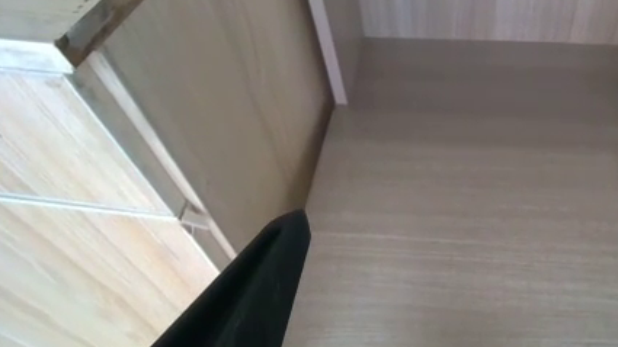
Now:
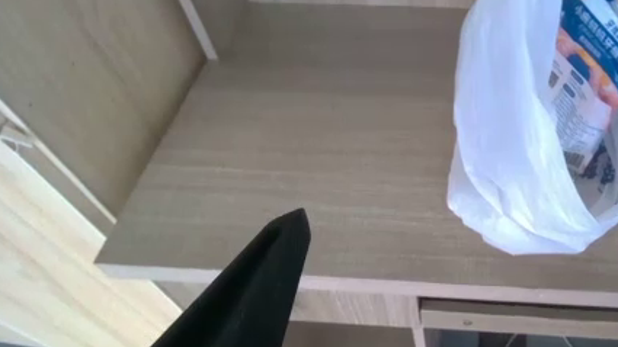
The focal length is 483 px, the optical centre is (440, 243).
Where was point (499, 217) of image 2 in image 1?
out of view
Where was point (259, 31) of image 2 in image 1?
[383, 70]
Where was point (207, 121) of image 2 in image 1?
[352, 178]
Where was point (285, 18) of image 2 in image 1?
[407, 54]
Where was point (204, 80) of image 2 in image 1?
[338, 129]
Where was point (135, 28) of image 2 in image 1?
[284, 79]
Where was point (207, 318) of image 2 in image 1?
on the gripper
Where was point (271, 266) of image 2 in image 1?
on the gripper
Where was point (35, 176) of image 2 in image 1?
[201, 258]
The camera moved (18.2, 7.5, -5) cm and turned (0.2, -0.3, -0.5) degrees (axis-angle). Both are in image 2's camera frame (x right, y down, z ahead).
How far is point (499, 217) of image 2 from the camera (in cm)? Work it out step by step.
Same point in image 1: out of view, so can't triangulate
Depth by eye: about 41.8 cm
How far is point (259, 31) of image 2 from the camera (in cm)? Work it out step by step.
Same point in image 1: (383, 70)
Lens distortion: small
Without the rotation = (383, 70) rotated by (-0.2, 0.3, 0.5) degrees = (387, 72)
Shift in x = 387 - 259 = 128 px
Pixels from centre = 387 - 440 = -53 px
Depth = (focal length * move right - pixels from centre * move ahead) / shift = (483 * 18.2 - (-53) * (-5)) / 128 = (8790.6 - 265) / 128 = 8525.6 / 128 = 66.6 cm
